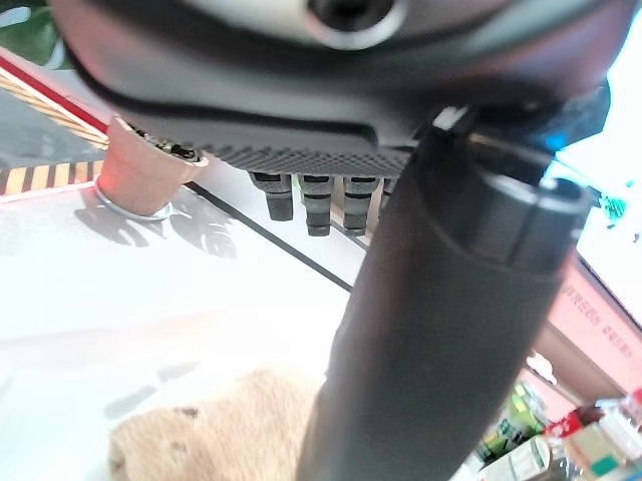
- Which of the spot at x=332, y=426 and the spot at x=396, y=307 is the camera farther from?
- Probably the spot at x=332, y=426.
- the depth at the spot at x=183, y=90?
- It's roughly 5.4 cm from the lens.
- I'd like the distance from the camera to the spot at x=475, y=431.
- The spot at x=475, y=431 sits about 7.2 cm away.
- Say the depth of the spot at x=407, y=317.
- The depth is 6.0 cm.
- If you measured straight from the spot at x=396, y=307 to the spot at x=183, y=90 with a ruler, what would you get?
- About 5.6 cm apart.
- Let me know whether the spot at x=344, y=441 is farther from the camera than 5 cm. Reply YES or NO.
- YES
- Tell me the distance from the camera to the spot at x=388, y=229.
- About 6.2 cm.
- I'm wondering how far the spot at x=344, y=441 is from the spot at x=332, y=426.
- 0.5 cm or so.
